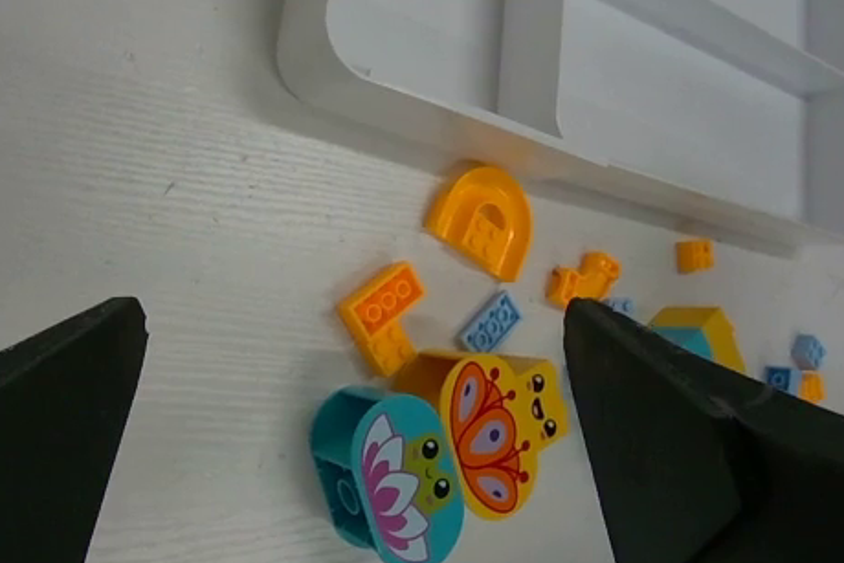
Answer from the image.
Query: Which sideways move, left or right, gets the gripper away from the orange arch?
Result: left
Query: gripper close to the light blue brick at <499, 316>: should it move right or left to back off?
Result: left
Query: To drag the orange arch across to the light blue brick at <499, 316>, does it go up or down in the image?
Result: down
